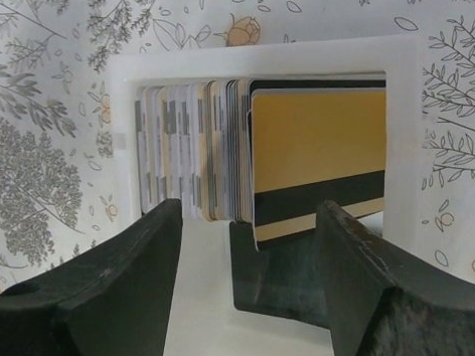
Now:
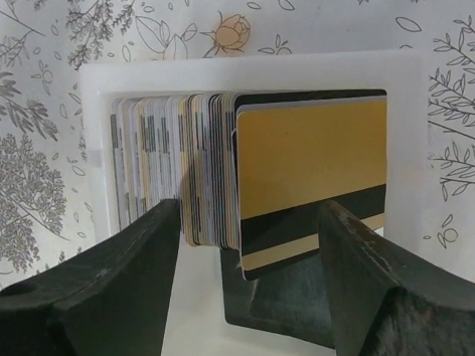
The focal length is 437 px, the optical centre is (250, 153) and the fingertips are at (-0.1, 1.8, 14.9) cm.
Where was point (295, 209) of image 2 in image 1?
[304, 186]
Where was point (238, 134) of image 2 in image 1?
[252, 114]
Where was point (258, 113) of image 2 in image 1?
[270, 96]
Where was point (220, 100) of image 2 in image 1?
[237, 84]
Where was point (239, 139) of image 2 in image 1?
[253, 119]
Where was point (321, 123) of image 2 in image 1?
[327, 108]
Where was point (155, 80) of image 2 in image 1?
[177, 68]
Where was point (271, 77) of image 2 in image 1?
[282, 64]
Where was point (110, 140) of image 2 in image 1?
[134, 124]
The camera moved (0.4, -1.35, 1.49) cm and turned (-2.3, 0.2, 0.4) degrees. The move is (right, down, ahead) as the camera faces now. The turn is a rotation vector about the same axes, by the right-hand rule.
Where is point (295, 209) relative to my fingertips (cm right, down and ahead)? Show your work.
Same point in image 1: (304, 186)
Lens distortion: small
Corrected for the turn = (304, 186) rotated by (2.3, -0.2, -0.4) degrees = (303, 168)
Parallax in y = 168 - 209 = -41 px
Pixels from centre = 168 - 153 = 15 px
Depth = (focal length · move down - pixels from centre · move ahead) / parallax = (437 · (-1.35) - 15 · 1.49) / (-41) = (-589.95 - 22.35) / (-41) = -612.3 / (-41) = 14.9 cm
Right of the camera = (x - centre x) · depth / focal length = (295 - 250) · 14.9 / 437 = 1.5 cm
Down from the camera = (y - centre y) · depth / focal length = (209 - 153) · 14.9 / 437 = 1.9 cm
From the fingertips = (right, down, depth) - fingertips = (1.5, 1.9, 14.9) - (-0.1, 1.8, 14.9) = (1.6, 0.1, 0.0) cm
Between the fingers? yes
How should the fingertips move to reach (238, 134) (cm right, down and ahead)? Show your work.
Same point in image 1: (252, 114)
Lens distortion: small
Corrected for the turn = (252, 114) rotated by (2.3, -0.2, -0.4) degrees = (250, 96)
Parallax in y = 96 - 134 = -38 px
Pixels from centre = 96 - 153 = -57 px
Depth = (focal length · move down - pixels from centre · move ahead) / parallax = (437 · (-1.35) - (-57) · 1.49) / (-38) = (-589.95 - (-84.93)) / (-38) = -505.02 / (-38) = 13.3 cm
Right of the camera = (x - centre x) · depth / focal length = (238 - 250) · 13.3 / 437 = -0.4 cm
Down from the camera = (y - centre y) · depth / focal length = (134 - 153) · 13.3 / 437 = -0.6 cm
From the fingertips = (right, down, depth) - fingertips = (-0.4, -0.6, 13.3) - (-0.1, 1.8, 14.9) = (-0.3, -2.4, -1.6) cm
Between the fingers? no
